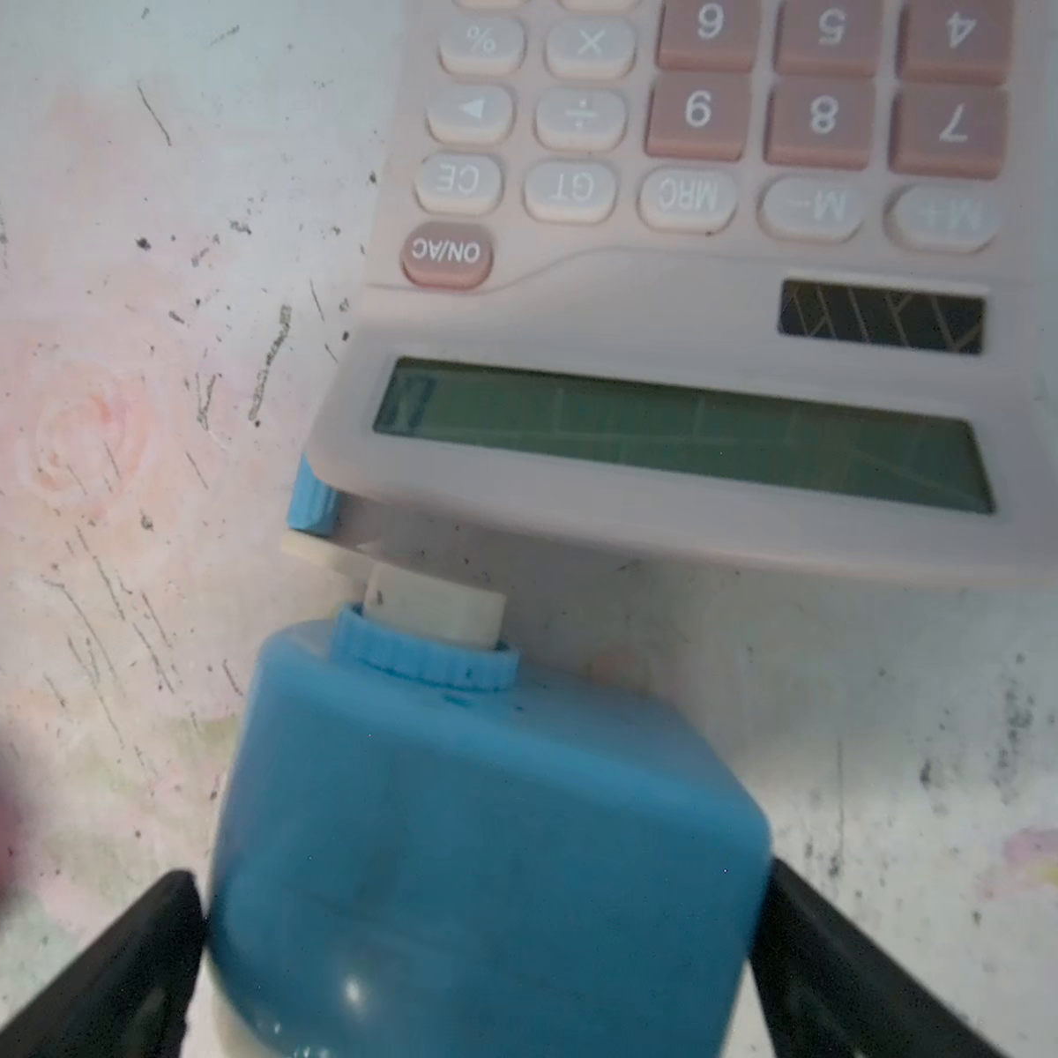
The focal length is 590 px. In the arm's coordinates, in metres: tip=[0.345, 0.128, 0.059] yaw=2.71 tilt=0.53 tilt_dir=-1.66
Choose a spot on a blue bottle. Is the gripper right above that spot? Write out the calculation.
Blue bottle: pixel (489, 875)
Going straight down, the gripper lands at: (460, 894)
Gap right in the picture ≈ 0.007 m
Gap up in the picture ≈ 0.011 m
Picture right, in the arm's axes = (cos(yaw), sin(yaw)) = (cos(2.71), sin(2.71)) = (-0.908, 0.418)
Picture up, in the arm's axes = (-sin(yaw), cos(yaw)) = (-0.418, -0.908)
Move = gap right * picture right + gap up * picture up = 0.007 * (-0.908, 0.418) + 0.011 * (-0.418, -0.908) = (-0.011, -0.007) m
New position = tip + move = (0.345, 0.128) + (-0.011, -0.007) = (0.334, 0.121) m
Distance to move = sqrt((-0.011)^2 + (-0.007)^2) = 0.013 m
Lined up (within 0.02 m)? 0.013 < 0.02, so yes
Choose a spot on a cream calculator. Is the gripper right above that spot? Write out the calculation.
Cream calculator: pixel (695, 336)
Going straight down, the gripper lands at: (460, 894)
Gap right in the picture ≈ 0.039 m
Gap up in the picture ≈ 0.086 m
Picture right, in the arm's axes = (cos(yaw), sin(yaw)) = (cos(2.71), sin(2.71)) = (-0.908, 0.418)
Picture up, in the arm's axes = (-sin(yaw), cos(yaw)) = (-0.418, -0.908)
Move = gap right * picture right + gap up * picture up = 0.039 * (-0.908, 0.418) + 0.086 * (-0.418, -0.908) = (-0.071, -0.062) m
New position = tip + move = (0.345, 0.128) + (-0.071, -0.062) = (0.274, 0.066) m
Distance to move = sqrt((-0.071)^2 + (-0.062)^2) = 0.094 m
Lined up (within 0.02 m)? 0.094 >= 0.02, so no
